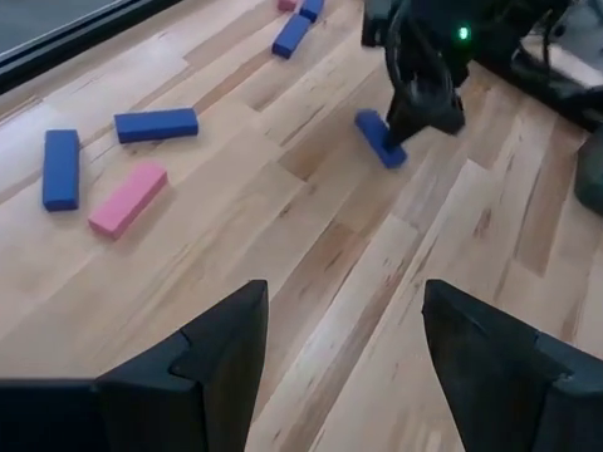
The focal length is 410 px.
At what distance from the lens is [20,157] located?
35.8 cm

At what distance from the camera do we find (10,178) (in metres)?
0.347

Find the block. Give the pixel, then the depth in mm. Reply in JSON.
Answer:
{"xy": [380, 138], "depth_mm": 464}

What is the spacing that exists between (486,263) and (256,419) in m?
0.279

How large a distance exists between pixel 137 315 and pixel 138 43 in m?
0.316

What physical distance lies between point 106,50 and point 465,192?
1.407ft

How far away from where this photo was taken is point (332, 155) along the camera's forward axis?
44.6 centimetres

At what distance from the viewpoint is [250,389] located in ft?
0.282

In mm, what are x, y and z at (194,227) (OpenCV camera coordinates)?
(-95, 2, 363)

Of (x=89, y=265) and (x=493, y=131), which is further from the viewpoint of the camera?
(x=493, y=131)

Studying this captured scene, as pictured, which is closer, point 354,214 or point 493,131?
point 354,214

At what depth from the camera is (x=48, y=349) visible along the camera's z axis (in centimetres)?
28.9

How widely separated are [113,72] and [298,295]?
1.002 ft

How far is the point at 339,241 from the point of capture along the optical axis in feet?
1.283

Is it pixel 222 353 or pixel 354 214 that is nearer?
pixel 222 353

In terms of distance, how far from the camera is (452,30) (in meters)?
0.344

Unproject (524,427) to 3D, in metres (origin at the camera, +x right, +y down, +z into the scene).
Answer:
(0.036, 0.032, 0.063)

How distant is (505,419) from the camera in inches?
2.68
